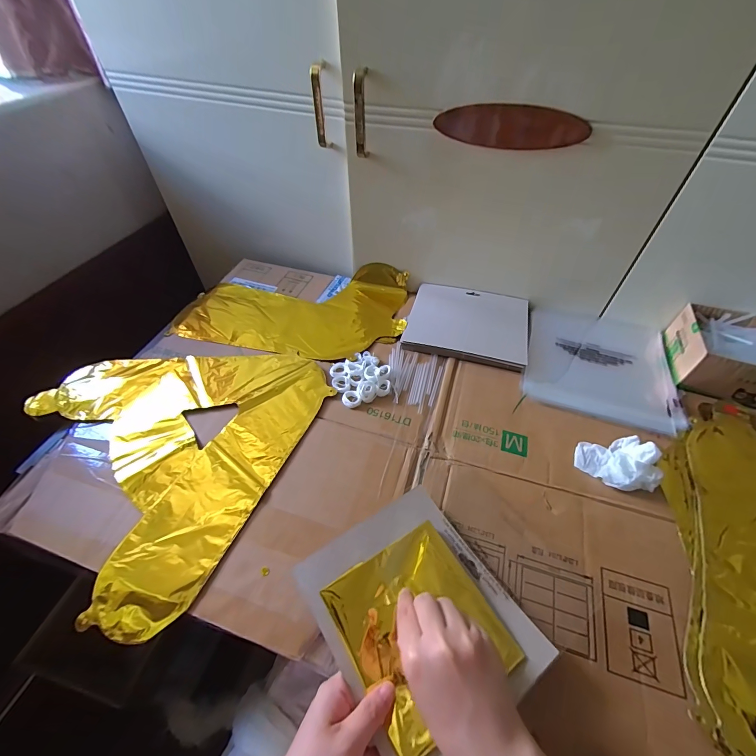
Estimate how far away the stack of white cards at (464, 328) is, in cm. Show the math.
Endpoints: (408, 315), (528, 339)
Actual size ≈ 20.8 cm
Size in pixels = sqrt((528 - 408)^2 + (339 - 315)^2) = 122 px
Focal length ≈ 360 px
Distance from the camera = focal length * actual size / size in pixels = 360 * 20.8 / 122 = 61.4 cm
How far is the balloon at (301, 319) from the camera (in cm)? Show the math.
Endpoints: (170, 331), (406, 300)
Actual size ≈ 42.6 cm
Size in pixels = sqrt((406 - 170)^2 + (331 - 300)^2) = 238 px
Distance from the camera = focal length * actual size / size in pixels = 360 * 42.6 / 238 = 64.4 cm
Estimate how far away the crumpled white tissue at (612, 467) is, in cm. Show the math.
Endpoints: (573, 455), (661, 454)
Actual size ≈ 10.8 cm
Size in pixels = sqrt((661 - 573)^2 + (455 - 454)^2) = 88 px
Distance from the camera = focal length * actual size / size in pixels = 360 * 10.8 / 88 = 44.2 cm
